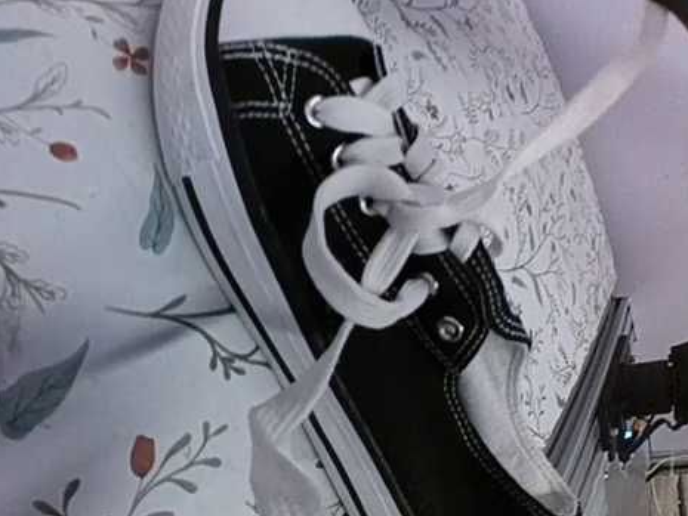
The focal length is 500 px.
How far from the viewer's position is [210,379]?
14.0 centimetres

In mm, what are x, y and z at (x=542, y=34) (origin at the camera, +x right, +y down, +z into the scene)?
(290, -320, 645)

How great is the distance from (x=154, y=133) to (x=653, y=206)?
2.301ft

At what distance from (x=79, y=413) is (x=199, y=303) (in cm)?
4.8

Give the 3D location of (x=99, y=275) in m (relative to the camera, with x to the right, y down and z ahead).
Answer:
(-0.064, 0.004, 0.121)

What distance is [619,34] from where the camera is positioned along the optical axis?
0.59 meters

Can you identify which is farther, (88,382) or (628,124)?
(628,124)

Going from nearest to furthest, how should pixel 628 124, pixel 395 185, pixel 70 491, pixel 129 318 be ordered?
pixel 70 491 → pixel 129 318 → pixel 395 185 → pixel 628 124

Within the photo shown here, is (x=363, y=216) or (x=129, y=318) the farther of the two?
(x=363, y=216)

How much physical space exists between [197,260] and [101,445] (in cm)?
6.1

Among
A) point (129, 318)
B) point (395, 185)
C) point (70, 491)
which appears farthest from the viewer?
point (395, 185)

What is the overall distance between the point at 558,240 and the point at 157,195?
0.39m

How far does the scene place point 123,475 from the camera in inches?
4.44

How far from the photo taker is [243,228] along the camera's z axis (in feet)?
0.44

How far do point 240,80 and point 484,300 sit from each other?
98mm

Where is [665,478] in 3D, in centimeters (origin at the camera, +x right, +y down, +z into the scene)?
(56.6, 37.1, 70.1)

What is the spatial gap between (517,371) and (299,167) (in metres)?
0.10

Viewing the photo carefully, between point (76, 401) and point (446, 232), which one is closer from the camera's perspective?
point (76, 401)

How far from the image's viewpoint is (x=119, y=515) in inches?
4.27

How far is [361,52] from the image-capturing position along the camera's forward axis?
0.525 ft

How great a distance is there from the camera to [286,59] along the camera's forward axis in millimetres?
138

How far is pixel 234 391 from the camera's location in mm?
146

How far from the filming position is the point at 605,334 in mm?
535
